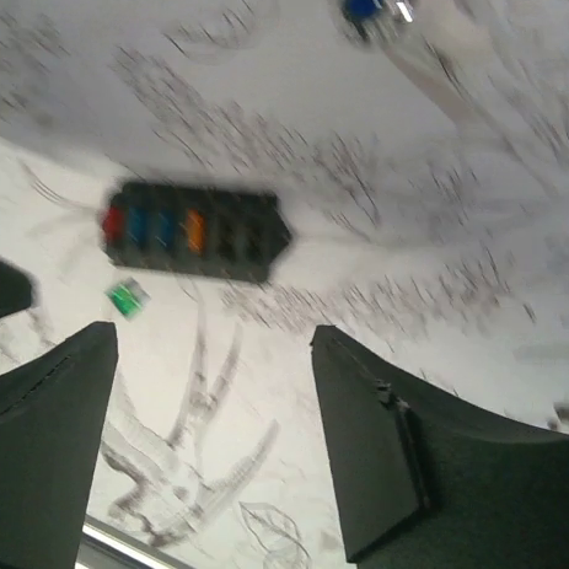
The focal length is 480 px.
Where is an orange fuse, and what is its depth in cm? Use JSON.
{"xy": [194, 221], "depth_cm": 24.8}
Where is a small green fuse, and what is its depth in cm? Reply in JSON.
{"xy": [128, 298], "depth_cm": 29.5}
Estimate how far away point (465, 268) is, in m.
0.261
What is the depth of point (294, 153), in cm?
27.2
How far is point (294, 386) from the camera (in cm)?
28.3
